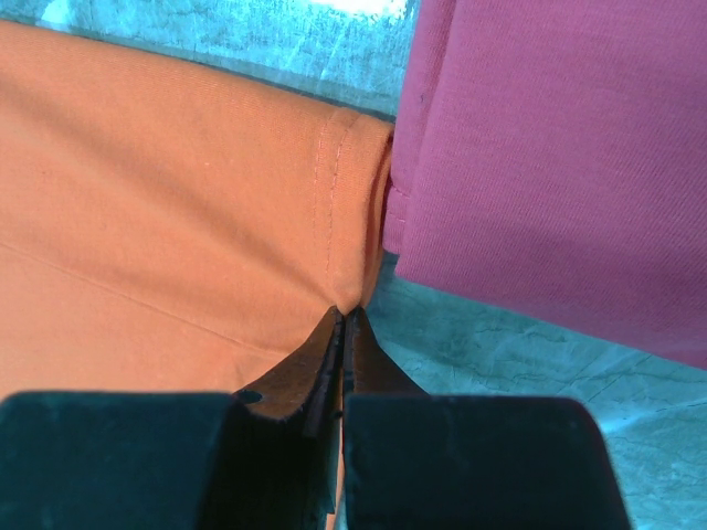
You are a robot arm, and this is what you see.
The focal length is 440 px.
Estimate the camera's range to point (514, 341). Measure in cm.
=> ~13.5 cm
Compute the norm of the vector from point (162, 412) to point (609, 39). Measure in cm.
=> ~8.4 cm
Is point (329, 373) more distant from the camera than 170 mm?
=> no
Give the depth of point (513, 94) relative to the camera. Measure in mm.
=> ~82 mm
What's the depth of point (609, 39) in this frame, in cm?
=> ~7.2 cm
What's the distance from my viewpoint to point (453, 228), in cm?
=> ~9.9 cm
